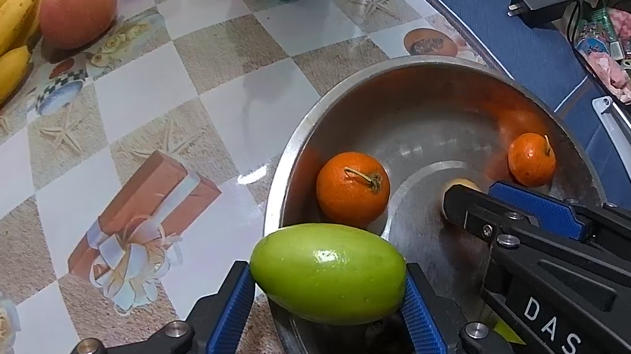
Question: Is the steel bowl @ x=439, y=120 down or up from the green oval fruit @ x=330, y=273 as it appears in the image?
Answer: up

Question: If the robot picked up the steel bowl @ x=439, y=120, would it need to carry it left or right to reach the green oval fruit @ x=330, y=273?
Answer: left

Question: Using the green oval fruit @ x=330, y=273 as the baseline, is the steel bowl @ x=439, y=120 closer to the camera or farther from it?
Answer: farther

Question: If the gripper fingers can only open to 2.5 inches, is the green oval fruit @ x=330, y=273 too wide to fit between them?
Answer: no

